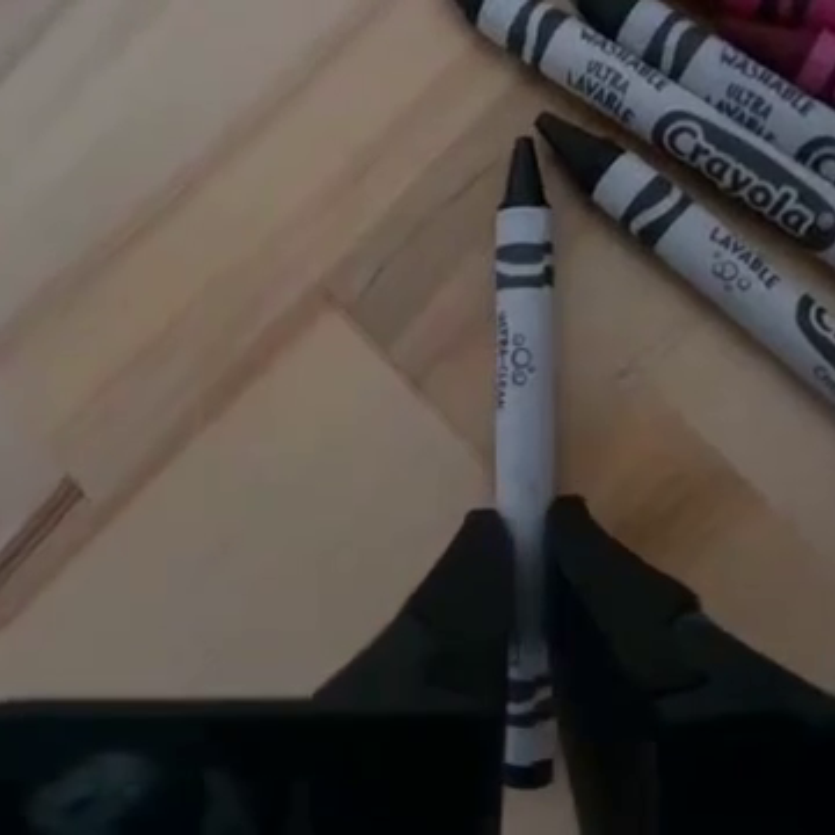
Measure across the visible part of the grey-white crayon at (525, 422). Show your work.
Actual span: about 8.3 cm
Edge pixels: (525, 138), (525, 787)
Span in the image = 787 - 138 = 649 px
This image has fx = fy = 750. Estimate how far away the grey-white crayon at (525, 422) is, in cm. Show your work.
Depth = focal length * actual span / span in the image = 750 * 8.3 / 649 = 9.6 cm
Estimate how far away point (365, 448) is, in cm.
10.1
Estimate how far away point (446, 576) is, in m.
0.082
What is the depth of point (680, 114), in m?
0.090
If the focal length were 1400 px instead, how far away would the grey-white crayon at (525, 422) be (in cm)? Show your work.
Depth = focal length * actual span / span in the image = 1400 * 8.3 / 649 = 17.9 cm
